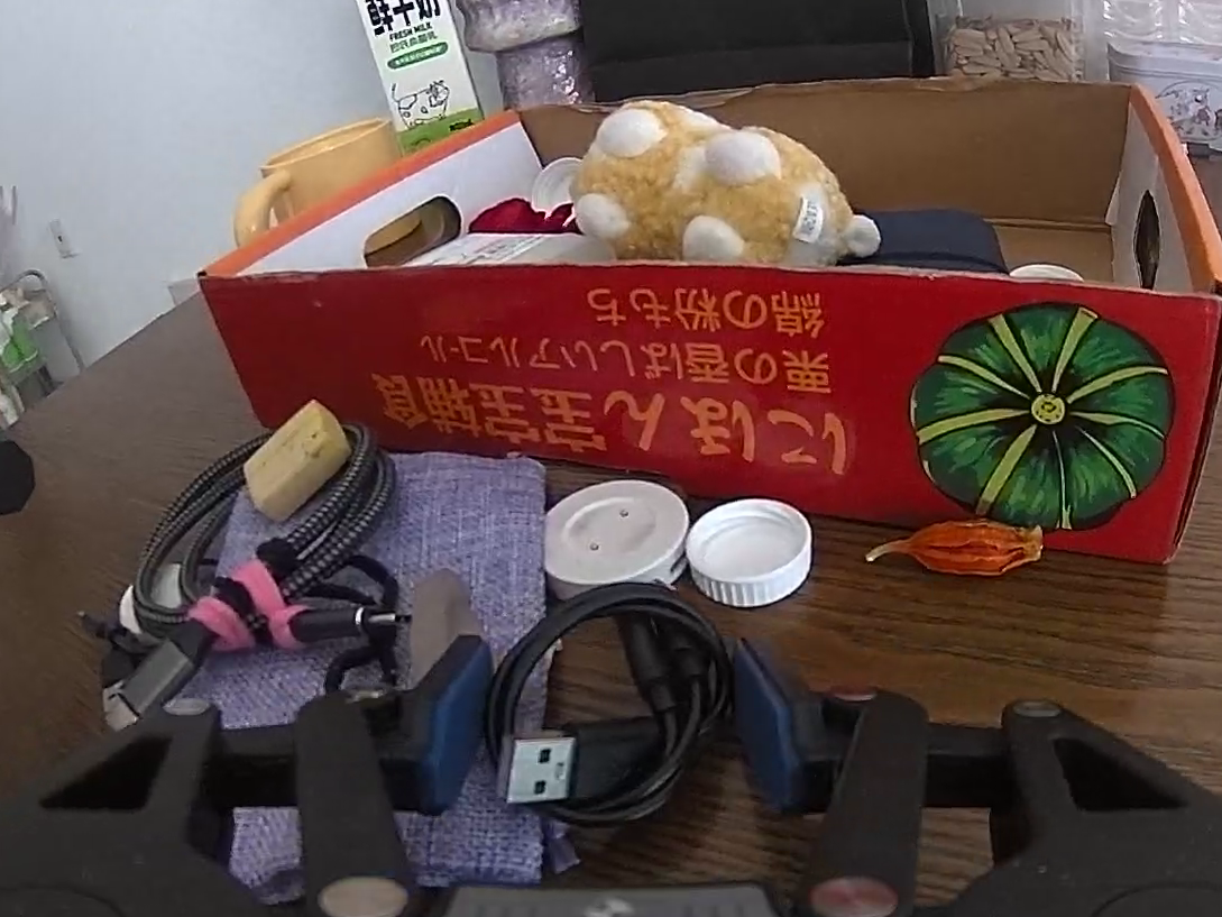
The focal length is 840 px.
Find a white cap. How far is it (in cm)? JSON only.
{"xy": [751, 547], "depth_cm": 19.5}
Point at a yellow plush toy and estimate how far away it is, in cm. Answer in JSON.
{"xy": [669, 182], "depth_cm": 26.7}
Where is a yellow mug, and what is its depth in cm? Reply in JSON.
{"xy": [302, 176], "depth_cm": 47.6}
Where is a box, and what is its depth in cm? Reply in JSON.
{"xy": [900, 400], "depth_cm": 17.6}
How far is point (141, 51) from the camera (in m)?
0.99
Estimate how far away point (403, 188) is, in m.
0.37
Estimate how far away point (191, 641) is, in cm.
17.3
